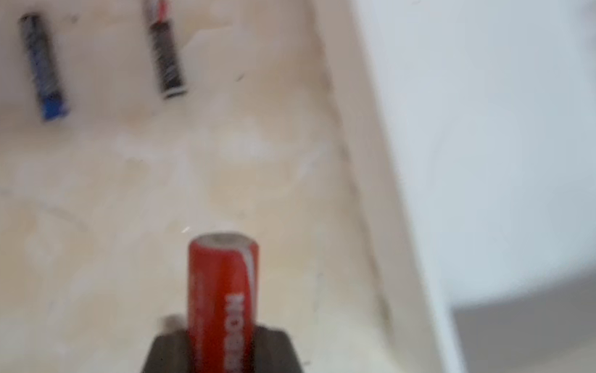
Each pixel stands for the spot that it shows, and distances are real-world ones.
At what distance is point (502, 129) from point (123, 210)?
0.600ft

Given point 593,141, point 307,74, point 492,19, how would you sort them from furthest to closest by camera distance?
1. point 593,141
2. point 492,19
3. point 307,74

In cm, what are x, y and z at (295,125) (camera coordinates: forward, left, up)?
(22.5, 0.2, 2.7)

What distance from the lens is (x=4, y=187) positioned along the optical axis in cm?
18.7

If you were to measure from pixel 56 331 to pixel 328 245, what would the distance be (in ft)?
0.388

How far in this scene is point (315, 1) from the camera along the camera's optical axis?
8.66 inches

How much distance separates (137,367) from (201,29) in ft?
0.445

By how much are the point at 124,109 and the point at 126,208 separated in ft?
0.129

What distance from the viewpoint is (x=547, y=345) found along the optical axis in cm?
26.6

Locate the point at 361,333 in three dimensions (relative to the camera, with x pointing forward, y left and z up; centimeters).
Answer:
(23.7, -2.5, -5.7)

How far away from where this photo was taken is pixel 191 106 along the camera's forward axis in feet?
0.688

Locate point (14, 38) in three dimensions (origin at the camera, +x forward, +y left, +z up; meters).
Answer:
(0.185, 0.120, 0.057)

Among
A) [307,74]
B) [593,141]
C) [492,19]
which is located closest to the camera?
[307,74]

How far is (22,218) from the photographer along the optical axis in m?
0.190

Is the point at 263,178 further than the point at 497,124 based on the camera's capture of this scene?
No

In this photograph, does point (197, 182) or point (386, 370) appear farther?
point (386, 370)

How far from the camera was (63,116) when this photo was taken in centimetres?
18.8

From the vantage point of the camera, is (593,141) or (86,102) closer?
(86,102)

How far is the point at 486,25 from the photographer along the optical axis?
0.827 feet

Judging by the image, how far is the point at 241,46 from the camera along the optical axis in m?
0.216

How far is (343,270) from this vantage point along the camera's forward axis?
0.234 m

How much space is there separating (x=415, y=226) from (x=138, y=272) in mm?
111

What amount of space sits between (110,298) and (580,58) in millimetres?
253
